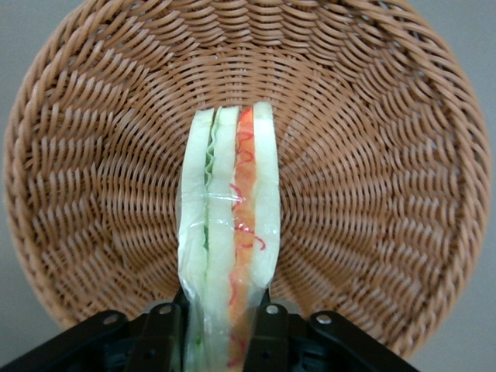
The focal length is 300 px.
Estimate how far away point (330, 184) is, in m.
0.216
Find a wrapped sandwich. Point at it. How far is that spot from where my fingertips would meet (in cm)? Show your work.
Where the fingertips would meet: pixel (227, 286), depth ≈ 16.3 cm
Wrapped sandwich: pixel (229, 256), depth ≈ 13.1 cm
Forward = object depth - fingertip depth = 13.1 - 16.3 = -3.2 cm
Right of the fingertips ≈ 0.3 cm
Down from the fingertips ≈ -2.3 cm
Total distance = sqrt(forward^2 + right^2 + down^2) = sqrt((-3.2)^2 + 0.3^2 + (-2.3)^2) = 4.0 cm
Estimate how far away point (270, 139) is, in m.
0.150
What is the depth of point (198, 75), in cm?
20.3
